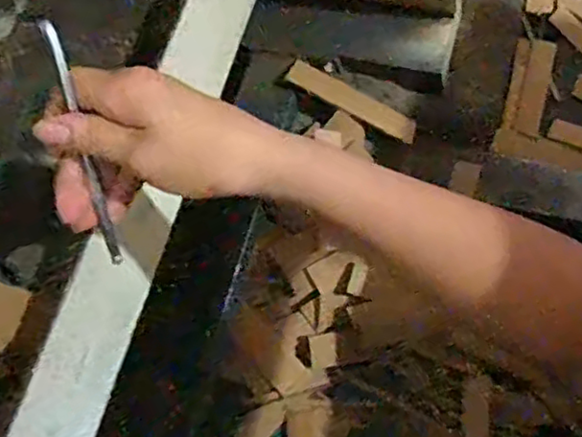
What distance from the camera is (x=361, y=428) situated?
0.861 m

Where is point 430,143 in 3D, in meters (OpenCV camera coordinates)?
(0.195, -0.104, 0.866)

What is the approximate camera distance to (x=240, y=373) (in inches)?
34.44

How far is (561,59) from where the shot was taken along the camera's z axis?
2.940 feet

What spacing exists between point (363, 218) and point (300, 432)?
22.76 inches

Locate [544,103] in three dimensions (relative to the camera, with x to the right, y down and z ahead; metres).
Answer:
(0.368, -0.167, 0.868)

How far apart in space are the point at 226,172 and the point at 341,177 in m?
0.063

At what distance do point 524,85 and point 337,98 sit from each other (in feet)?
0.926

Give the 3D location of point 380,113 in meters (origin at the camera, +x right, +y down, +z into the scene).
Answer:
(0.123, -0.146, 0.869)

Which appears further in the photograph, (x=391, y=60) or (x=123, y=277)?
(x=391, y=60)

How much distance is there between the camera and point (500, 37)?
88.6 centimetres

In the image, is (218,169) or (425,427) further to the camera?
(425,427)

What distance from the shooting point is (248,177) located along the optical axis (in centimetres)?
34.6

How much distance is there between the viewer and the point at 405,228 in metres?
0.359

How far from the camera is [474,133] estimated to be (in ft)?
2.793

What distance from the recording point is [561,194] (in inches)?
32.95

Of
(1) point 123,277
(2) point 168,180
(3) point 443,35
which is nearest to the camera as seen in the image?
(2) point 168,180

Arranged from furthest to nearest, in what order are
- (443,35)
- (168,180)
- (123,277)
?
(443,35)
(123,277)
(168,180)

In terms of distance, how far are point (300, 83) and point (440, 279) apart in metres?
0.554

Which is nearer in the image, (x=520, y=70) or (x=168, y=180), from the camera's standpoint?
(x=168, y=180)

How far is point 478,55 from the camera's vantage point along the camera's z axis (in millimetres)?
864

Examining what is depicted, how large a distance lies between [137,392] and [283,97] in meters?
0.407

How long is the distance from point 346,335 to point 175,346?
0.214 meters
